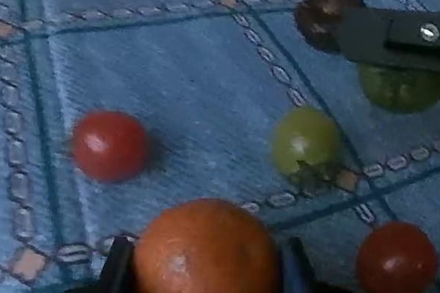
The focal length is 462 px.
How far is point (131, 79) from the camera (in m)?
0.20
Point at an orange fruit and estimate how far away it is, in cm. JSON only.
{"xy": [204, 270], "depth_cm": 10.2}
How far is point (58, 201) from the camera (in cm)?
15.6
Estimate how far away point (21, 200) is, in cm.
15.3
